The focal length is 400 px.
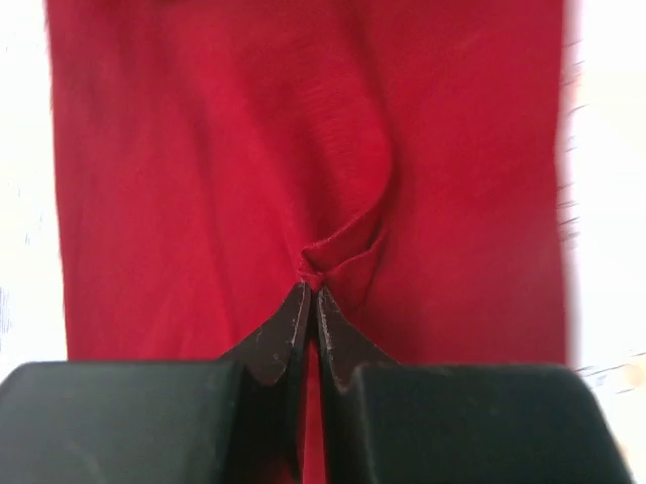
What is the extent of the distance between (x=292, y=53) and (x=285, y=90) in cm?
1.5

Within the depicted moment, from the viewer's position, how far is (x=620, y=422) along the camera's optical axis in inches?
5.59

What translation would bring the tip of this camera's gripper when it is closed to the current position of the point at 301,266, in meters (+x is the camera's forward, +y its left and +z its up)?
(0.012, 0.004, 0.009)

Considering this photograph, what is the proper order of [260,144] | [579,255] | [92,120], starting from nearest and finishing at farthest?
[579,255]
[260,144]
[92,120]

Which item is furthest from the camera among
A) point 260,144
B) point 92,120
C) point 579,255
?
point 92,120

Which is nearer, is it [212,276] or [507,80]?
[507,80]

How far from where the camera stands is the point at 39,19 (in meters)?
0.22

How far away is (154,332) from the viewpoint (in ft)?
0.65

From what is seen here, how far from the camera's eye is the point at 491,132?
148 mm

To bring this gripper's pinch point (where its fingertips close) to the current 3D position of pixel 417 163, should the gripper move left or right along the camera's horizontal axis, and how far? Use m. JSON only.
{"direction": "right", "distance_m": 0.042}

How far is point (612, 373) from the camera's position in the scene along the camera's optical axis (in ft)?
0.47

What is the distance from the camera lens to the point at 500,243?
0.15 m

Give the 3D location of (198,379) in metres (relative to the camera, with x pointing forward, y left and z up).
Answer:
(0.033, 0.010, -0.011)

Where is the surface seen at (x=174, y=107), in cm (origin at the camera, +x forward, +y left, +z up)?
(19.2, 6.9, 6.7)

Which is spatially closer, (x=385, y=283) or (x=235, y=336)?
(x=385, y=283)

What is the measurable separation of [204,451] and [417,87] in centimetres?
15.5

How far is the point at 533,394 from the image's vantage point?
32 millimetres

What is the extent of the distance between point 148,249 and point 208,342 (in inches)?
2.22

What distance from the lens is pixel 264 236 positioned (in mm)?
176

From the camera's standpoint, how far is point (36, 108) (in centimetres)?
22.6

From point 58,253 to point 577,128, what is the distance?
0.858 feet

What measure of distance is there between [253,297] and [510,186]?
114 mm

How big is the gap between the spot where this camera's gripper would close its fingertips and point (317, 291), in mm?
14

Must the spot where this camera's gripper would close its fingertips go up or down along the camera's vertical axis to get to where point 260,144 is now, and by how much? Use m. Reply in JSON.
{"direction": "up", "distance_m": 0.062}

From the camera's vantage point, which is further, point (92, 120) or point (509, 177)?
point (92, 120)

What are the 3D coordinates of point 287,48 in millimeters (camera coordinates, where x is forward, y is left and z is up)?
(168, 12, 84)

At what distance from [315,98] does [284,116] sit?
0.60 inches
